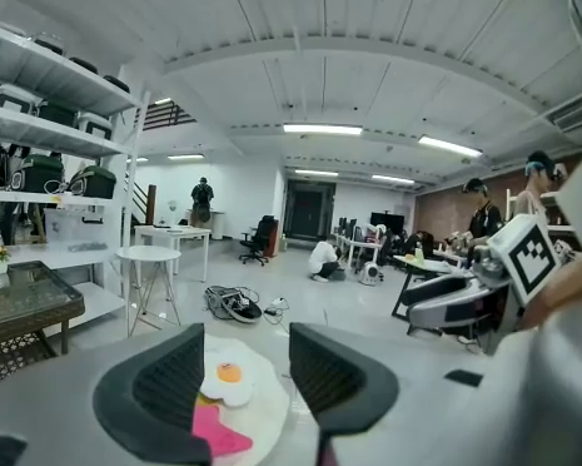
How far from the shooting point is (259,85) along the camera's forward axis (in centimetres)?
236.8

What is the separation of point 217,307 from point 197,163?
4907 millimetres

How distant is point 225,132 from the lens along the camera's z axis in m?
3.66

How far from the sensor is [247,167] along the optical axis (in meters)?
5.10

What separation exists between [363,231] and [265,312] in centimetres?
286.1

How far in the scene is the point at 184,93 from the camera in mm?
2159

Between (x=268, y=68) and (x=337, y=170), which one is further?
(x=337, y=170)

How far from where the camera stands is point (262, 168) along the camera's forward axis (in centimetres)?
509.2

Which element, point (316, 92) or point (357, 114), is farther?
point (357, 114)

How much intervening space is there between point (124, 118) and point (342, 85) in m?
2.75

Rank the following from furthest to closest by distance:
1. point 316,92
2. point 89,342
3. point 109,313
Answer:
point 316,92 > point 109,313 > point 89,342

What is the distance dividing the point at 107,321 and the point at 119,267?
0.51 m

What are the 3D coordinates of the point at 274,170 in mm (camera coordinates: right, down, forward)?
(-413, -1719, 5079)

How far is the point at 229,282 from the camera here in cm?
272.7

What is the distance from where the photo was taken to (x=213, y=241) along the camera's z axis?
4595 mm

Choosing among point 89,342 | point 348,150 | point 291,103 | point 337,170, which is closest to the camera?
point 89,342

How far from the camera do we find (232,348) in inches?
35.83

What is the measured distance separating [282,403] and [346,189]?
6.29 m

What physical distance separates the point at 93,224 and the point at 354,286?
387.2cm

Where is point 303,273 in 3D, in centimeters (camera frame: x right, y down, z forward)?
(27.4, 85.0, 396.2)

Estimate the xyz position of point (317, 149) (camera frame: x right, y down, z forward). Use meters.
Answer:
(0.759, -2.217, 4.902)

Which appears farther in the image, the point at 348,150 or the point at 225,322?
the point at 348,150

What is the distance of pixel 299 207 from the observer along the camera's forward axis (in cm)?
622.2
